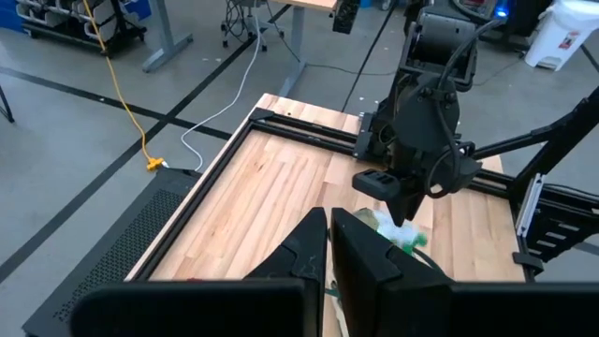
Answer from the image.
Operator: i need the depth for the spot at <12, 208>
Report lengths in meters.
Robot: 1.600 meters
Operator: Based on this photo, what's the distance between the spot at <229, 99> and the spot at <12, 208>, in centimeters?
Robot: 148.3 centimeters
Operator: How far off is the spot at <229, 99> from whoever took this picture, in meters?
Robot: 2.421 meters
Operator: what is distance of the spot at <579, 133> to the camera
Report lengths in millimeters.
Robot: 611 millimeters
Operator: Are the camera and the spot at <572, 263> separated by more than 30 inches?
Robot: yes
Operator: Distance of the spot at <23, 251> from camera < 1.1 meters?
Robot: no
